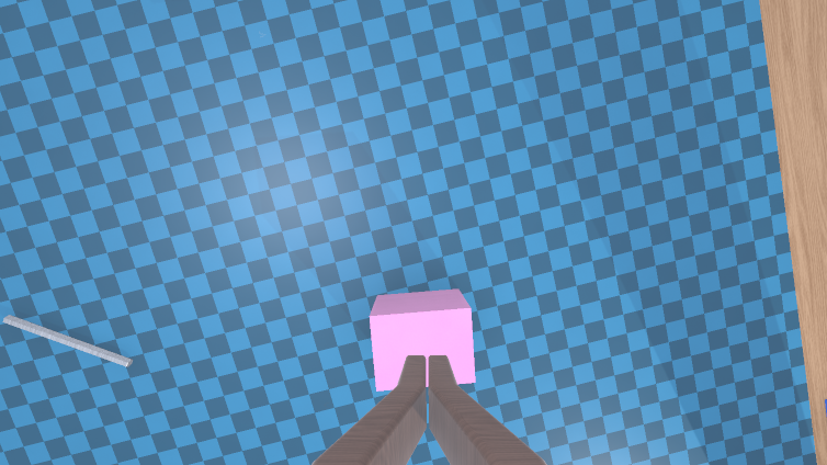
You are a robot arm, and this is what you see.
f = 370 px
What depth does the camera see the block @ 421,333 at? In centimetres, please.
19.7 cm
Is the gripper more to the left than the driver bit @ 67,340 is?
no
Which horizontal and vertical shift centers the end effector on the block @ 421,333? In centimetres, please.
0.3 cm to the left; 0.5 cm up
Determine if the point at 535,231 is positioned left of the end effector.
no
Still short of the point at 100,269 after the jaws advance 6 cm straight ahead?
yes
